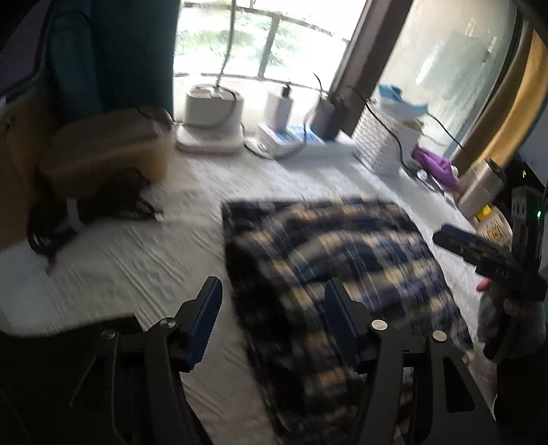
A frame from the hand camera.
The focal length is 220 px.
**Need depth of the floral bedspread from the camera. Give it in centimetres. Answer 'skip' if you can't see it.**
skip

**what depth is the spot at pixel x=99, y=211 at
Give it in centimetres.**
15.8

**Do you have the tan case in sight?**
Yes.

**Between the spot at pixel x=298, y=112 and the spot at pixel x=423, y=105, what's the distance in centimetres?**
23.3

